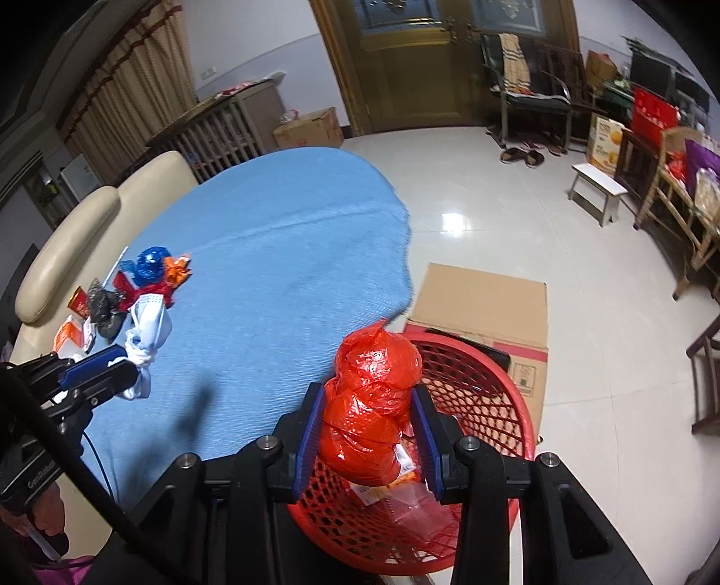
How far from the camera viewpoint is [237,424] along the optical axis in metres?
0.21

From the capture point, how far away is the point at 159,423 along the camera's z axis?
229 millimetres

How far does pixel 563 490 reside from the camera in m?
0.05

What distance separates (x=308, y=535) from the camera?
18.0cm

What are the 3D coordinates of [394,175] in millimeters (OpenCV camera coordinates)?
(194, -890, 1574)

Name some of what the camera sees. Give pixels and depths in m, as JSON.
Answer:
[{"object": "bench", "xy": [279, 252], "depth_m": 0.334}, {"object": "red basket", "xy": [495, 396], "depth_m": 0.239}, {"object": "knotted red bag", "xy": [374, 405], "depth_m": 0.101}]

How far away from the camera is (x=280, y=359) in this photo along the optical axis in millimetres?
236

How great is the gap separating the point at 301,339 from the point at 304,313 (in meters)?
0.03

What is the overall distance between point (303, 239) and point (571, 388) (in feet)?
2.78

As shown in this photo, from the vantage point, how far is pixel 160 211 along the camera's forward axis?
2.459 ft

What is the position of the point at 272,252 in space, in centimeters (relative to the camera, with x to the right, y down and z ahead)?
(-11.9, -8.3, 33.8)

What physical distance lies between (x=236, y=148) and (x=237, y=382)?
2193mm

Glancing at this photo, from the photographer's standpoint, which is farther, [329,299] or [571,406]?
[571,406]

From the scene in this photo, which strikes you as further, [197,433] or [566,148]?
[566,148]

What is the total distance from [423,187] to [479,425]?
1445 millimetres

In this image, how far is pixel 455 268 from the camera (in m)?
0.46

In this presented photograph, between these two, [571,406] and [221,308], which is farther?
[571,406]

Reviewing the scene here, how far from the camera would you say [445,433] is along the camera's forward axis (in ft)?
0.27
